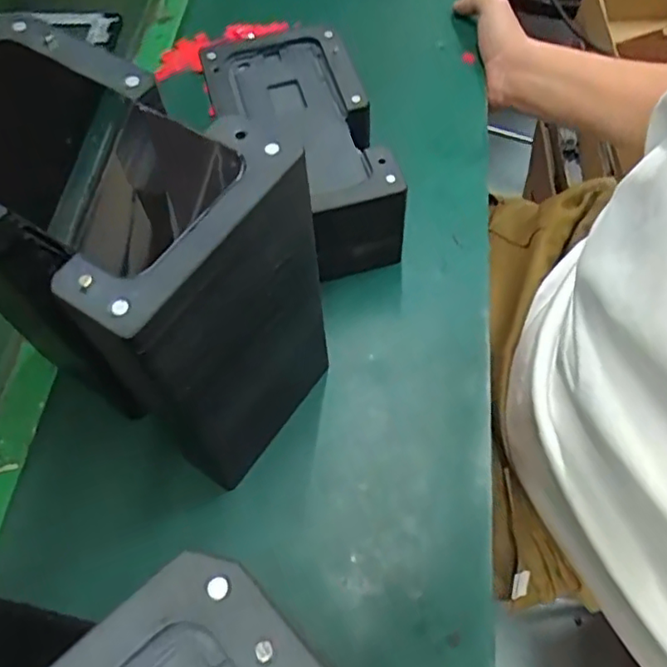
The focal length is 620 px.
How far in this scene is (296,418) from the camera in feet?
1.397

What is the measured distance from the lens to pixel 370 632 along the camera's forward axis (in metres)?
0.369

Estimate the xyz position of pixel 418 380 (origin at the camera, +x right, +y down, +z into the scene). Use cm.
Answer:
(5.9, 3.3, 43.3)

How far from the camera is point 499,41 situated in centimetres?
57.4

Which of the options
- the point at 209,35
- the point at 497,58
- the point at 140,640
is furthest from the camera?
the point at 209,35

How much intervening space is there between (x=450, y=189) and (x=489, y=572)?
305 mm

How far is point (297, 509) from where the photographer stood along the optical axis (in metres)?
0.392

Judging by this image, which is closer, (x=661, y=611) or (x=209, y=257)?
(x=209, y=257)

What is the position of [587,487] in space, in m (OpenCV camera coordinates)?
(0.137, 0.083, 0.337)

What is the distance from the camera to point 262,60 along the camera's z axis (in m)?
0.498

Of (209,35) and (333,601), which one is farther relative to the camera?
(209,35)

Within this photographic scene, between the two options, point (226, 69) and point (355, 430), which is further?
point (226, 69)

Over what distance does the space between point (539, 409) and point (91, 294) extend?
29.8cm

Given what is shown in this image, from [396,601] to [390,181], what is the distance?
0.877 ft

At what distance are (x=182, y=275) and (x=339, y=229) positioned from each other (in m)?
0.208

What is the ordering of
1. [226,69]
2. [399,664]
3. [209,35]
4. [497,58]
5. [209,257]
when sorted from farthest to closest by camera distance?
[209,35]
[497,58]
[226,69]
[399,664]
[209,257]

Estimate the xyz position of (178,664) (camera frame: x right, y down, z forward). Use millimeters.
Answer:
(-45, 97, 184)

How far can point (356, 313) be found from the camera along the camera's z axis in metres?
0.467

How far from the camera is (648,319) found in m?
0.255

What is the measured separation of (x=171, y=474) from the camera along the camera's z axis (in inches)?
15.93

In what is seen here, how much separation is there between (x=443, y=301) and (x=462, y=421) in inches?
3.83

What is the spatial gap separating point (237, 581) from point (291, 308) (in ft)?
0.576

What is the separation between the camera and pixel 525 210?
2.329 feet
